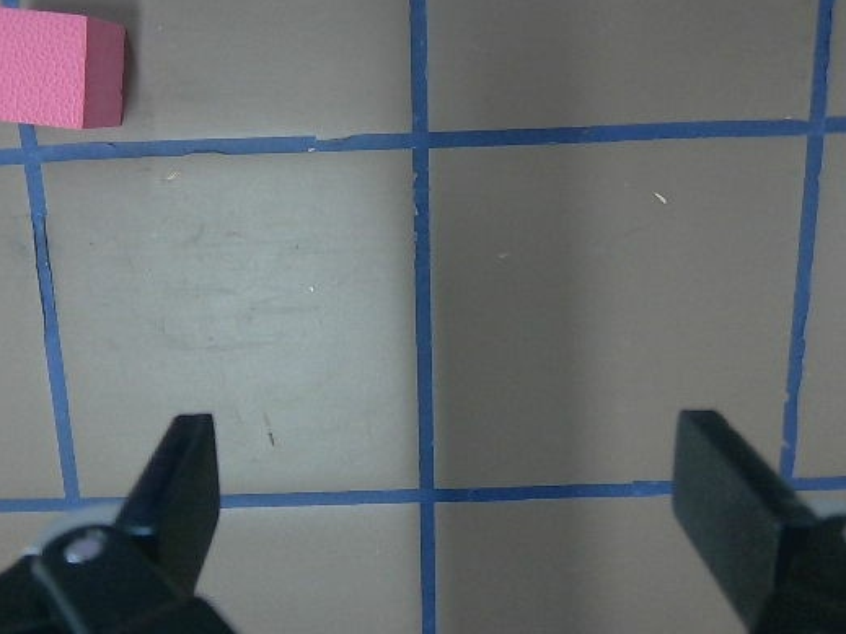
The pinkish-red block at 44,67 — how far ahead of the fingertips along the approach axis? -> Approximately 25.6 centimeters.
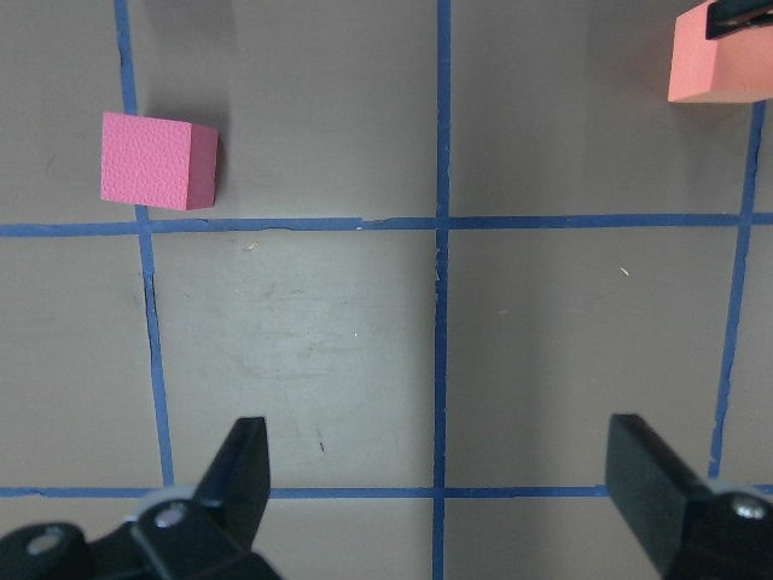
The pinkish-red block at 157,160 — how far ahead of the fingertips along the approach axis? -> Approximately 24.0 centimeters.
